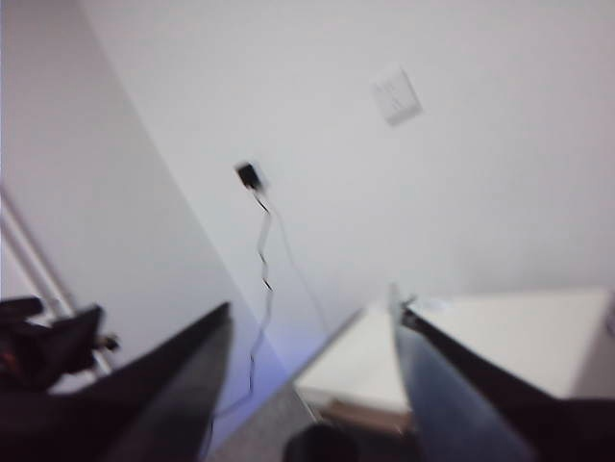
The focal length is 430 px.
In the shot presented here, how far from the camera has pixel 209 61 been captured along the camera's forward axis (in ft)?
3.43

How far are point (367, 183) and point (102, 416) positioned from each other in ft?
2.79

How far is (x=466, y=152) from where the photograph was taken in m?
0.73

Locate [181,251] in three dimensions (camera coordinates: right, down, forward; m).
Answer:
(-0.413, 0.068, 1.335)

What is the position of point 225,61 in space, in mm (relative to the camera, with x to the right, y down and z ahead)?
(-209, -391, 1010)

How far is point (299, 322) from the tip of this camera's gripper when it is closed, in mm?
1159

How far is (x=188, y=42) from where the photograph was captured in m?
1.06

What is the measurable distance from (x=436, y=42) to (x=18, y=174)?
3.424 ft

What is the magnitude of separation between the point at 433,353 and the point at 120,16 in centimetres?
136.9

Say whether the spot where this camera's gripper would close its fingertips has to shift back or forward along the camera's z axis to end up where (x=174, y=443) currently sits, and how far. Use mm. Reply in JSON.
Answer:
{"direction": "back", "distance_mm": 45}

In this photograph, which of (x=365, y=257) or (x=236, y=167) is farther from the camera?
(x=236, y=167)

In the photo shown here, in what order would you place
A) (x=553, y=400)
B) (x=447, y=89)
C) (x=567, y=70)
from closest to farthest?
(x=553, y=400) < (x=567, y=70) < (x=447, y=89)

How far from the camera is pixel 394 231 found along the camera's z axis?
90.1 cm

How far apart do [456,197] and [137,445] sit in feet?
2.52

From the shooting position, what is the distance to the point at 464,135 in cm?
72.5

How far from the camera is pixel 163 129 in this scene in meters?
1.28

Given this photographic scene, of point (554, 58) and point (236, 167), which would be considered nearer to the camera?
point (554, 58)

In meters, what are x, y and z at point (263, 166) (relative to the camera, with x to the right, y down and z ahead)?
(-0.128, -0.157, 1.073)

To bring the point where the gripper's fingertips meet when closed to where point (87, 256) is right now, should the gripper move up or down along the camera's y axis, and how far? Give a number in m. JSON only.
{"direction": "down", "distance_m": 0.046}

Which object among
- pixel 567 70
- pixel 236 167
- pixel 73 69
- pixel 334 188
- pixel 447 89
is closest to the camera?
pixel 567 70

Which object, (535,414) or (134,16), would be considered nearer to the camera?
(535,414)

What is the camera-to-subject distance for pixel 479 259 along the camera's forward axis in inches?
31.57

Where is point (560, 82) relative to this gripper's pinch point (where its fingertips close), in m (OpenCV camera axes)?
(0.344, -0.232, 0.476)

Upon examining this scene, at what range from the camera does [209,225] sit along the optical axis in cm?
134.7

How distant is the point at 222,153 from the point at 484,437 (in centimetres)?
114.2

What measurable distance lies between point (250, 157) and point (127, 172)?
430 millimetres

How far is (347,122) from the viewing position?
862 mm
